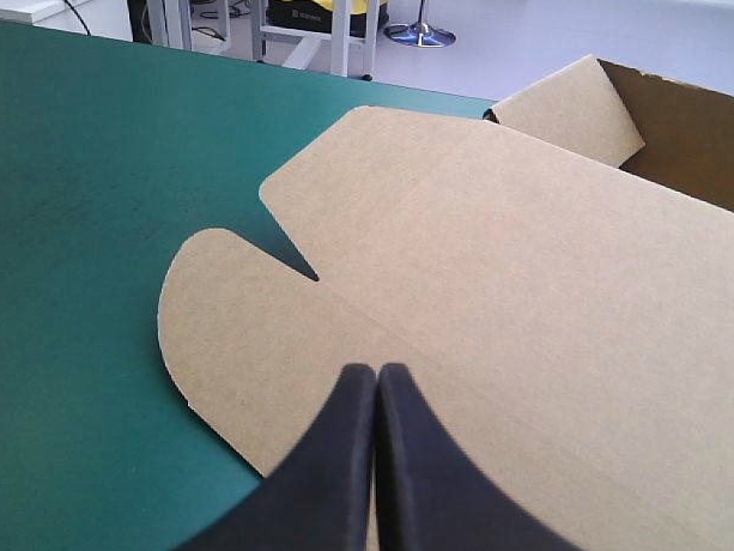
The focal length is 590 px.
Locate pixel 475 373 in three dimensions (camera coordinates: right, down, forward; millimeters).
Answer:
(57, 51, 314)

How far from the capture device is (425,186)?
1.326 feet

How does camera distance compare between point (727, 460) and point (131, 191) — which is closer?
point (727, 460)

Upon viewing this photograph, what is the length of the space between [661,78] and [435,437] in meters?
0.51

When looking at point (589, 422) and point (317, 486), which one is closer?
point (317, 486)

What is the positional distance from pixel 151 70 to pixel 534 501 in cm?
64.3

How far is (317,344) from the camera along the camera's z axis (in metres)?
0.34

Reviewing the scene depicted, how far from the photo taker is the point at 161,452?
11.89 inches

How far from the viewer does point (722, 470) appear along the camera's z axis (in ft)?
0.88

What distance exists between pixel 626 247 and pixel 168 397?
0.900 feet

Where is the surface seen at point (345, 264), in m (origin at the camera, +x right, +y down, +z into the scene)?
(-0.014, -0.007, 0.373)

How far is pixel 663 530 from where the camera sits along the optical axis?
0.843 ft

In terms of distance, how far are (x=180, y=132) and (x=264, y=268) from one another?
0.27 meters

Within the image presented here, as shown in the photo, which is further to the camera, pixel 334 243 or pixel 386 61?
pixel 386 61

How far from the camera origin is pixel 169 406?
324 mm

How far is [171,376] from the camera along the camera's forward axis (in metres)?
0.34

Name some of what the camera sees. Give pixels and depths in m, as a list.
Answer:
- tray wall (693, 134): 0.503 m
- flat lid (502, 266): 0.353 m

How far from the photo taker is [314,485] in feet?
0.25
